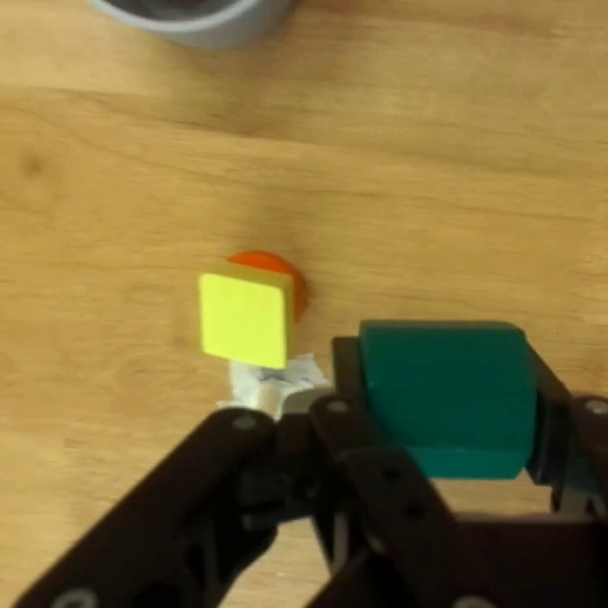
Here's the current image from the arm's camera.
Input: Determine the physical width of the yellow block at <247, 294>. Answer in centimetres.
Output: 3.2
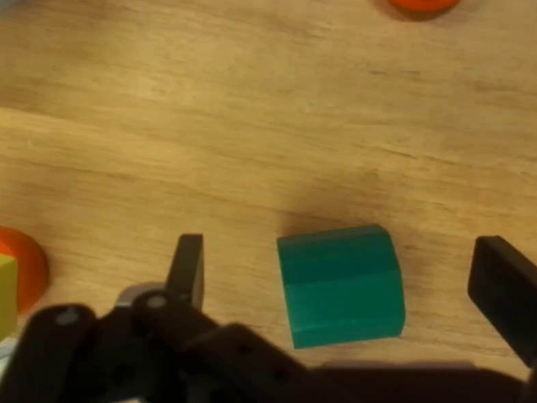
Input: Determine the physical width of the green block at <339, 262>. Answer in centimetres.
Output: 3.7
